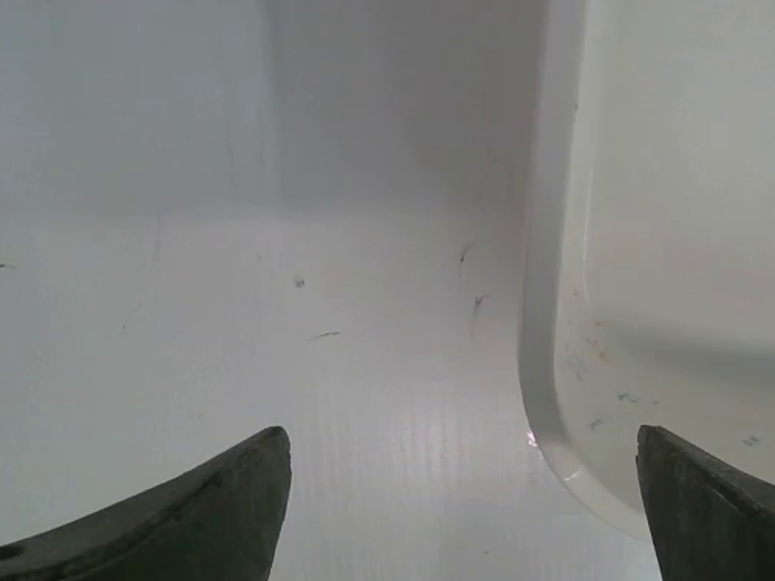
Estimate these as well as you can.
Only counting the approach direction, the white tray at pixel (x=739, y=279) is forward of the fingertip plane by 83 mm.
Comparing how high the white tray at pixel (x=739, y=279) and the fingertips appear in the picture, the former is higher.
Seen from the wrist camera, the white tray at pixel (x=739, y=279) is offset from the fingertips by 102 mm to the right.
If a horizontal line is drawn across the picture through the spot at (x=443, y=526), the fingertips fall above it.
